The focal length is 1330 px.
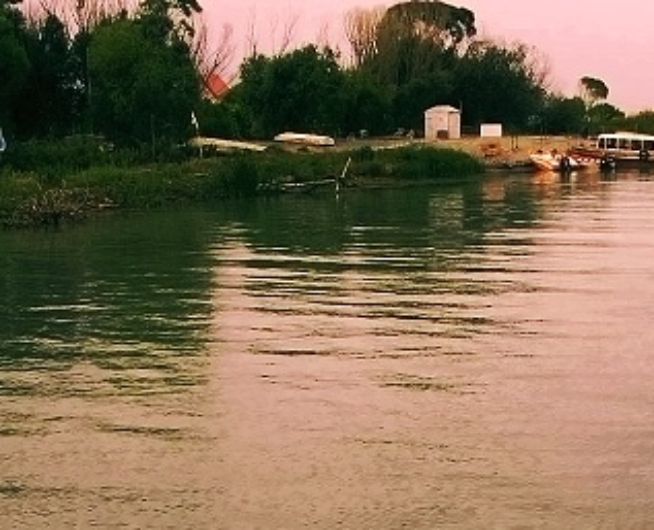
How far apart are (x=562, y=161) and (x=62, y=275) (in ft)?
170

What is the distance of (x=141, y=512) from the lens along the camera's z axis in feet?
36.5

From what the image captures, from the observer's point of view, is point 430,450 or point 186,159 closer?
point 430,450

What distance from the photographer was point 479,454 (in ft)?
41.7

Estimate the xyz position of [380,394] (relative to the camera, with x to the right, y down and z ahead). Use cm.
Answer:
(63, 150, 1550)

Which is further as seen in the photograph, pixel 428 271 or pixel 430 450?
pixel 428 271

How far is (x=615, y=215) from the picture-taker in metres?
43.3

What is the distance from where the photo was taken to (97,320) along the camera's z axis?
71.3 feet

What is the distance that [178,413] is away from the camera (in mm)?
14859

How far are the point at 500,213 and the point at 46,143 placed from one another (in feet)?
68.2

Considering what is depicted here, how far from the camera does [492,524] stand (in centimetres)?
1049

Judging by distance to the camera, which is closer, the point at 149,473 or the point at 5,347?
the point at 149,473

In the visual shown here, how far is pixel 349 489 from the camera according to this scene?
1165 centimetres

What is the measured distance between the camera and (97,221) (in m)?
41.9

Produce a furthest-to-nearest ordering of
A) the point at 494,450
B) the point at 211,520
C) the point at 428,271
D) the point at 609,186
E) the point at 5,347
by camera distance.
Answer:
the point at 609,186 > the point at 428,271 > the point at 5,347 > the point at 494,450 > the point at 211,520

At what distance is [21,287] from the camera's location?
85.8 feet

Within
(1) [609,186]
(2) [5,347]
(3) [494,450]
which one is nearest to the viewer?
(3) [494,450]

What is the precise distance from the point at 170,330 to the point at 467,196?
3487cm

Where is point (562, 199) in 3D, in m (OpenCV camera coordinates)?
(9.43, -2.64, 52.98)

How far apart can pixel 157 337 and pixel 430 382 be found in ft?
18.1

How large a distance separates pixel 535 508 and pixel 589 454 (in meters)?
1.88

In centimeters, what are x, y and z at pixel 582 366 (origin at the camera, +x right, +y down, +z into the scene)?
(328, 130, 1699)

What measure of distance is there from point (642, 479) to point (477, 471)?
1.48 metres
